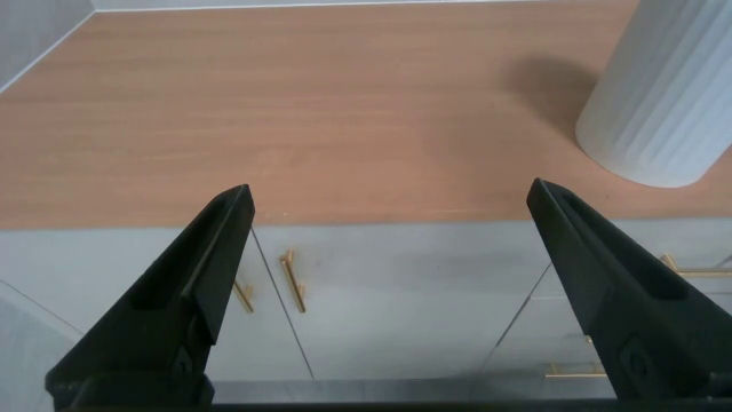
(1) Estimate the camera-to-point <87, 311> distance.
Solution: Close to 588 mm.
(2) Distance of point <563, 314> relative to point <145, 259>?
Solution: It comes to 698 mm.
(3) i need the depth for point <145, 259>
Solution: Point <145, 259> sits about 449 mm away.
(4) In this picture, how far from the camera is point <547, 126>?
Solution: 513 mm or so.
